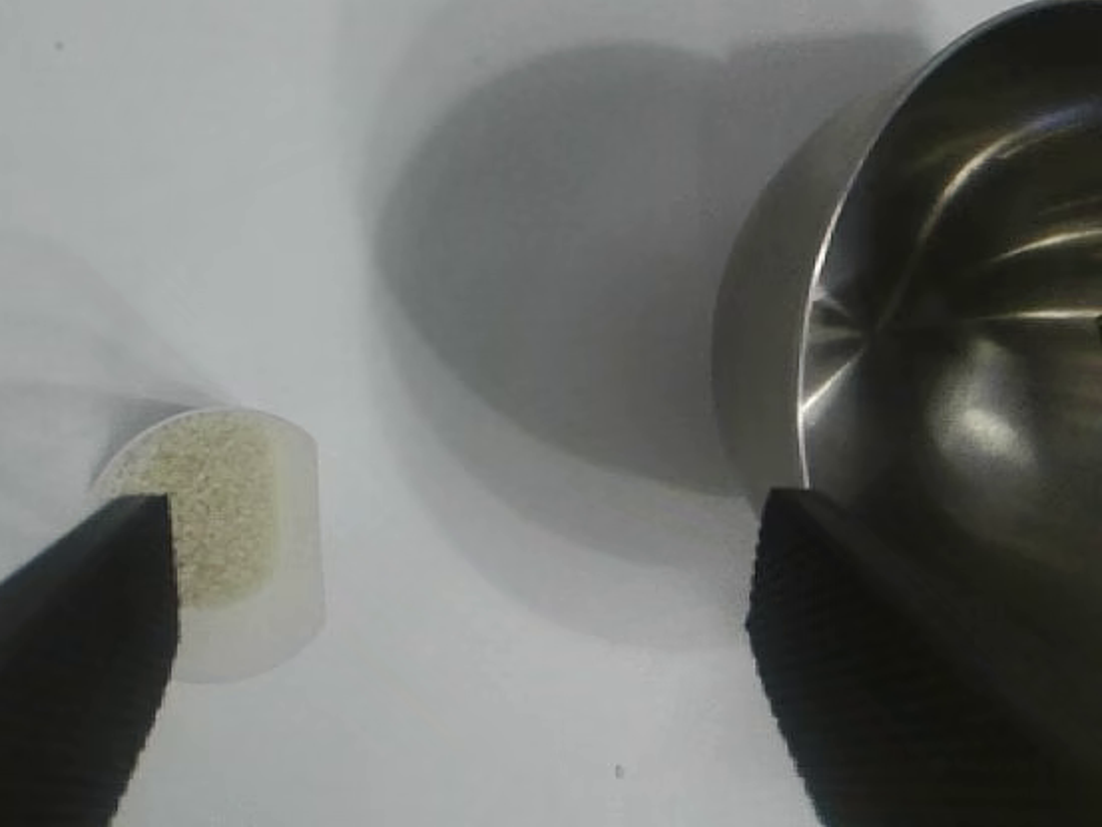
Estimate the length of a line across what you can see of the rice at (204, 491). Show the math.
Physical span ≈ 6.3 cm
Endpoints: (155, 428), (269, 574)
Span in the image = √((269 − 155)² + (574 − 428)²) = 185 px
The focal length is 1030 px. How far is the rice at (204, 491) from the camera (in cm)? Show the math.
Distance from the camera = focal length × physical span / span in the image = 1030 × 6.3 / 185 = 35.1 cm
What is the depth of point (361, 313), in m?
0.368
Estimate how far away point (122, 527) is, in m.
0.108
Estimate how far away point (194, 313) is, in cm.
35.1
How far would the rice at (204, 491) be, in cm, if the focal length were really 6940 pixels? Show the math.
Distance from the camera = focal length × physical span / span in the image = 6940 × 6.3 / 185 = 236.3 cm
